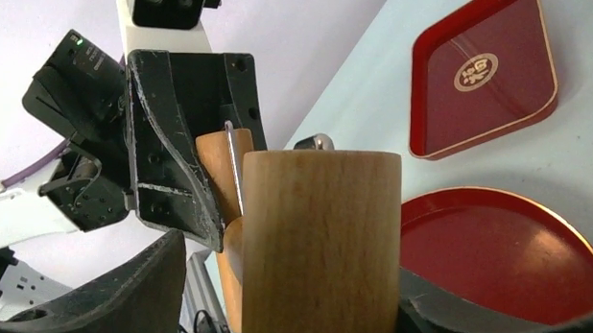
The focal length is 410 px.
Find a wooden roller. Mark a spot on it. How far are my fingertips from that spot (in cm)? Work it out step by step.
Where the fingertips would meet: at (258, 237), depth ~ 14.9 cm
Wooden roller: at (322, 195), depth ~ 7.3 cm
Ahead = object depth - fingertip depth = 7.3 - 14.9 = -7.6 cm
Right of the fingertips ~ 1.2 cm
Down from the fingertips ~ -1.6 cm
Straight-line distance = sqrt(ahead**2 + right**2 + down**2) = sqrt((-7.6)**2 + 1.2**2 + (-1.6)**2) = 7.9 cm
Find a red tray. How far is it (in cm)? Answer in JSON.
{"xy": [484, 72], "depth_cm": 50.4}
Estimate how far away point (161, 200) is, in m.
0.241
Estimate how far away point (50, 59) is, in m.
0.288
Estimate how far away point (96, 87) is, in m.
0.308
